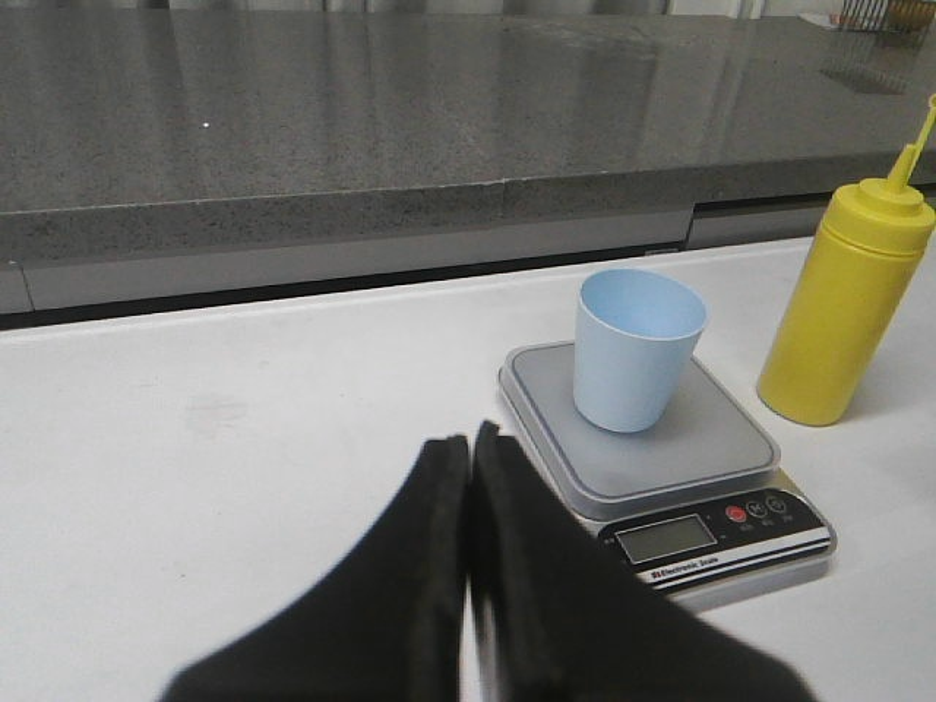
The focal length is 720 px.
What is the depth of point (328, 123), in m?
0.68
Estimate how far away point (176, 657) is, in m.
0.35
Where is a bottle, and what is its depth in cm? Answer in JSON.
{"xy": [875, 227], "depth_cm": 43.4}
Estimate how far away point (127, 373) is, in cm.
51.2
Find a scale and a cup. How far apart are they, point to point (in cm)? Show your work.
Scale: at (691, 497), depth ≈ 42.5 cm
Cup: at (638, 321), depth ≈ 45.4 cm
Difference in the image plane ≈ 10.7 cm
Depth difference = 45.4 − 42.5 = 2.9 cm
Straight-line distance = √(difference in the image plane² + depth difference²) = √(10.7² + 2.9²) = 11.1 cm
